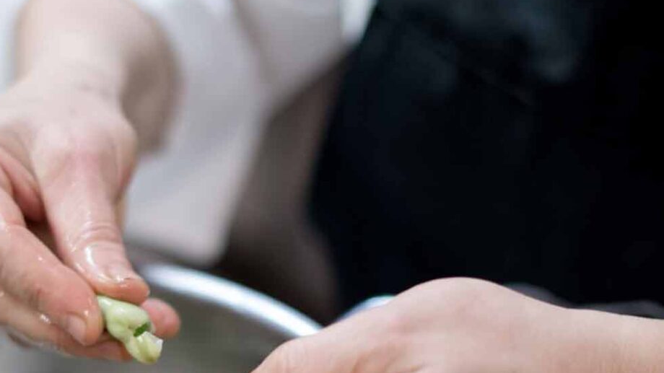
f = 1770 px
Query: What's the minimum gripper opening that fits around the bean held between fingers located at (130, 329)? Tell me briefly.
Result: About 1.2cm across.
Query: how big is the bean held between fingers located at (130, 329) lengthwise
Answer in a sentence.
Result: I'd guess 2.7cm.
